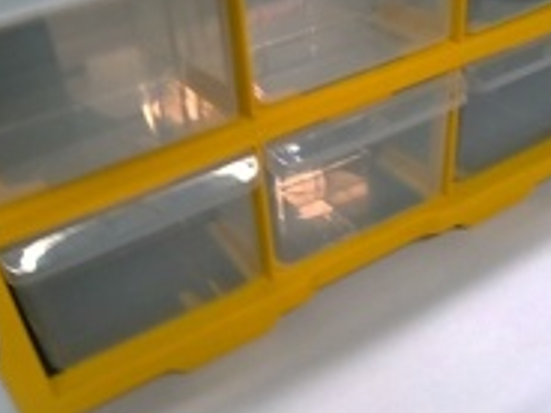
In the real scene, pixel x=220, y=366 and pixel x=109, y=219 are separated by eleven centimetres, point to point.
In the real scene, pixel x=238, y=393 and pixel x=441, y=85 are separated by eighteen centimetres, point to point.
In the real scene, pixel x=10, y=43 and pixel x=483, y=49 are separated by twenty-three centimetres, point to point.
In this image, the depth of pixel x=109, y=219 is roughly twenty-six centimetres.
